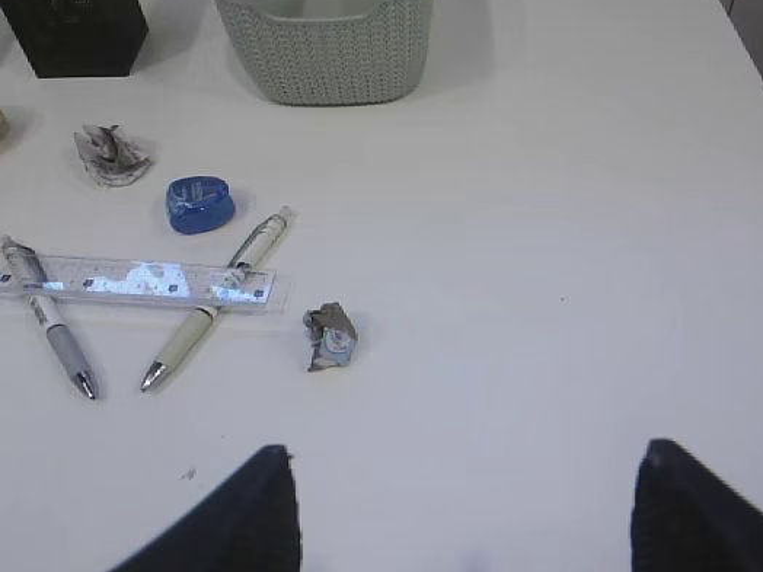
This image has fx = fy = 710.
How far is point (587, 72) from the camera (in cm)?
57.0
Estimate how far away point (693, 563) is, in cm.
9.4
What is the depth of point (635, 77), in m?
0.57
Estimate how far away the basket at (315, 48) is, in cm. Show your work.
Actual size ≈ 13.5 cm
Opposite edges: (235, 48), (427, 48)
Size in the image = 427 − 235 = 192 px
Depth = focal length × actual size ÷ size in the image = 710 × 13.5 ÷ 192 = 49.9 cm
